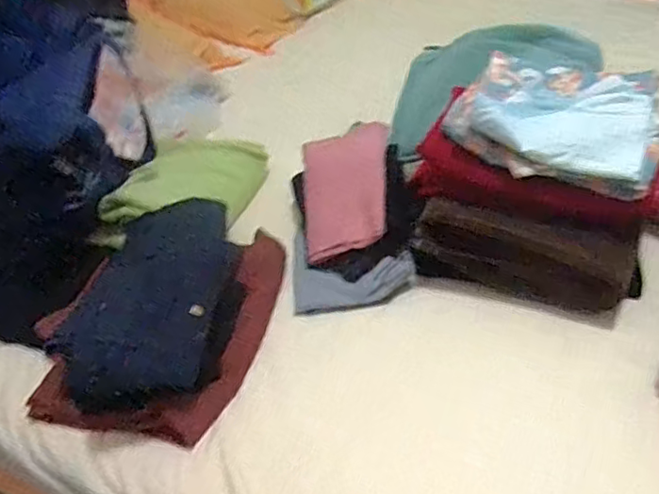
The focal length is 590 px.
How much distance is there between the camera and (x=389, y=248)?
72.8 centimetres

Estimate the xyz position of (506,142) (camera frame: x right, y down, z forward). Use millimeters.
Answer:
(189, -111, 620)

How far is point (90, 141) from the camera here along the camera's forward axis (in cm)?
81.0

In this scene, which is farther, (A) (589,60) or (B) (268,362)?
(A) (589,60)

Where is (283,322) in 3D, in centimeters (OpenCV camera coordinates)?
(-5.4, 9.0, 70.8)

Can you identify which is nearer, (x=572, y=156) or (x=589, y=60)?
(x=572, y=156)

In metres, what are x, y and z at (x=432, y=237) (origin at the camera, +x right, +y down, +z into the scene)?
(0.126, -0.012, 0.720)

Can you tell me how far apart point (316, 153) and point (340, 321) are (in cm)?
26.0

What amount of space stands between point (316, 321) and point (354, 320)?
0.152 feet

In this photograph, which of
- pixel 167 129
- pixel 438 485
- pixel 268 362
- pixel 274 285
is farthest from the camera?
pixel 167 129

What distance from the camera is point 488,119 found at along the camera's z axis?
0.622 metres

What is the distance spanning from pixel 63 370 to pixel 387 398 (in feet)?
1.134

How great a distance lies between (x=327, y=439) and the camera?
22.90 inches

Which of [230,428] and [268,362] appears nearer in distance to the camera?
[230,428]

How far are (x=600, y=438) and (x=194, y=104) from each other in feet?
2.934

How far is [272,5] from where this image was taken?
65.26 inches

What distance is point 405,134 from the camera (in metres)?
0.877

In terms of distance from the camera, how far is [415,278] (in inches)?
29.40

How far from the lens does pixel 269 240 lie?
31.82 inches

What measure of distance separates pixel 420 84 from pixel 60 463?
668 mm

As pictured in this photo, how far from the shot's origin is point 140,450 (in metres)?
0.606

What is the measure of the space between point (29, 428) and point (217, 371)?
20.9 centimetres

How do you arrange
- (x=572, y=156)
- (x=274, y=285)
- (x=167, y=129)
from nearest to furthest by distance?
(x=572, y=156) < (x=274, y=285) < (x=167, y=129)
